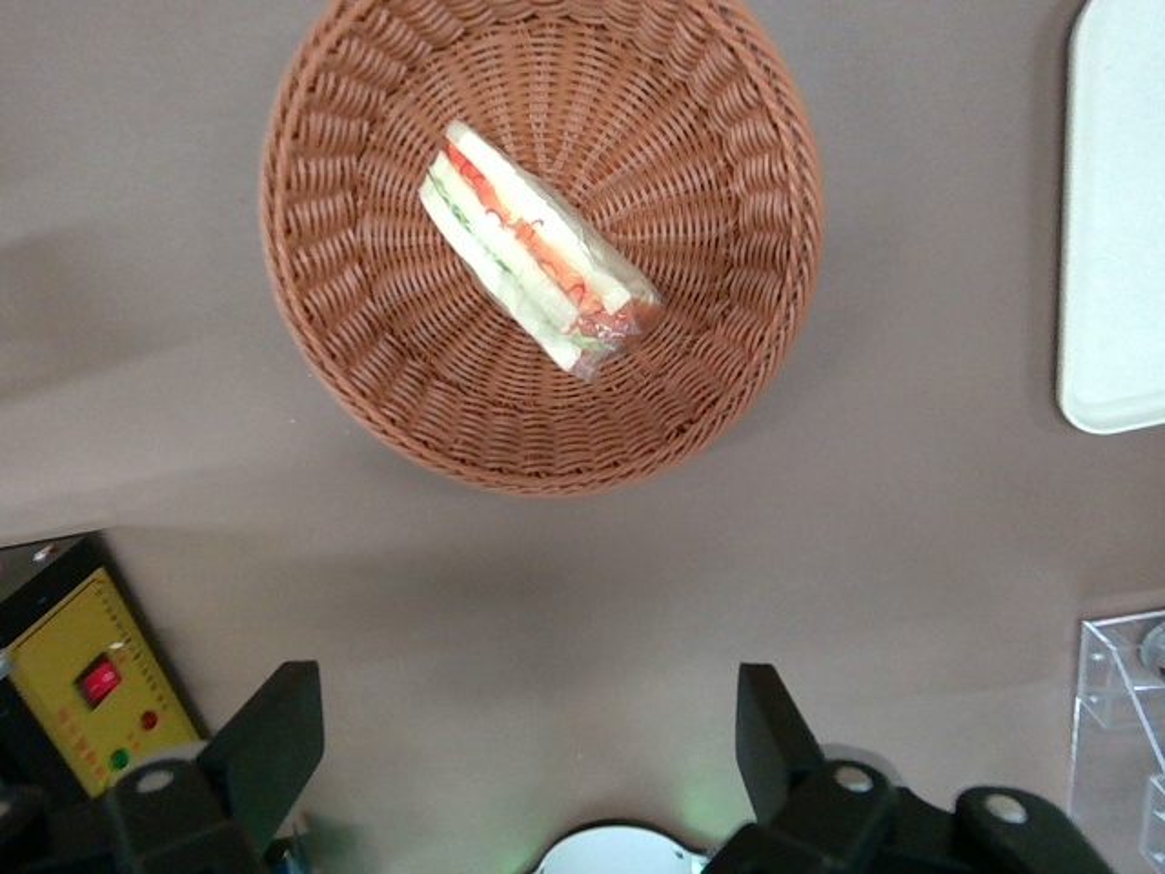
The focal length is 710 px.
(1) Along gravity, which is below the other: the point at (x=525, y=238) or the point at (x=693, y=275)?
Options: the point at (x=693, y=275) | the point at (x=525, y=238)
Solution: the point at (x=693, y=275)
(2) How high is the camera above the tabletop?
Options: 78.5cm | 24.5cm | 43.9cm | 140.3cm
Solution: 43.9cm
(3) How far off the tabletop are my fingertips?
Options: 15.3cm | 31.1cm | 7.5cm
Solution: 31.1cm
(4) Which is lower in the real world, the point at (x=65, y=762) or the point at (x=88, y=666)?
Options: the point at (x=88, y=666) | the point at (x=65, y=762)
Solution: the point at (x=88, y=666)
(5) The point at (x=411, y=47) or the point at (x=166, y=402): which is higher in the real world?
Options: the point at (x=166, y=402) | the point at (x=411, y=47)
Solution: the point at (x=411, y=47)
